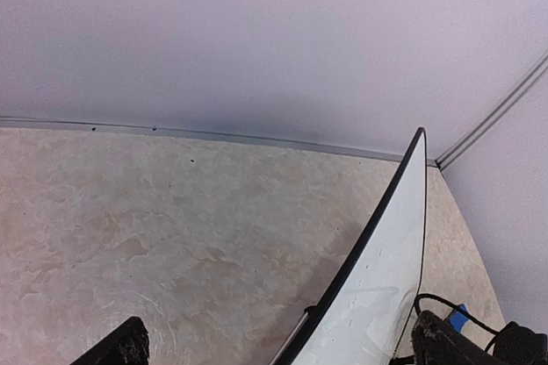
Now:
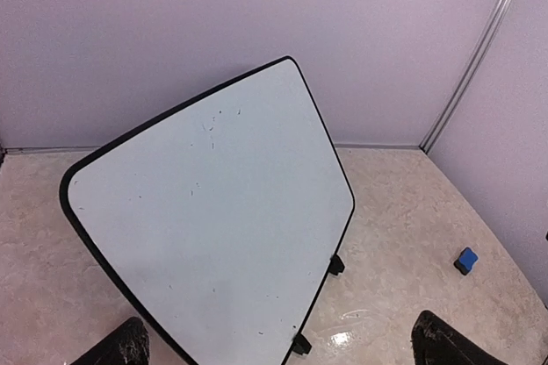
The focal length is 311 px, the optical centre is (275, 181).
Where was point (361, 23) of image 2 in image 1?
[411, 19]
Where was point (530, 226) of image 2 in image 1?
[530, 285]
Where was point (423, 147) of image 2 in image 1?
[440, 163]
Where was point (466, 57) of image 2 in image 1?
[514, 81]
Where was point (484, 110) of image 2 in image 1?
[517, 144]
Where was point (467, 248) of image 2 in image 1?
[461, 305]
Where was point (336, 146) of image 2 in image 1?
[346, 151]
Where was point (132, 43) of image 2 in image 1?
[102, 3]
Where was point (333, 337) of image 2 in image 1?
out of view
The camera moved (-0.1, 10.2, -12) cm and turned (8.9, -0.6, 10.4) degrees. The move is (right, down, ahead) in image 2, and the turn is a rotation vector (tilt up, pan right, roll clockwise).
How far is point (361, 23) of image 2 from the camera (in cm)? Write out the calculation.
In image 1: (411, 19)
Lens distortion: too large to triangulate
Depth by eye ≈ 57.3 cm
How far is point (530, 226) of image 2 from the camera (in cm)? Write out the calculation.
In image 1: (530, 285)
Lens distortion: too large to triangulate
Depth by eye ≈ 64.3 cm
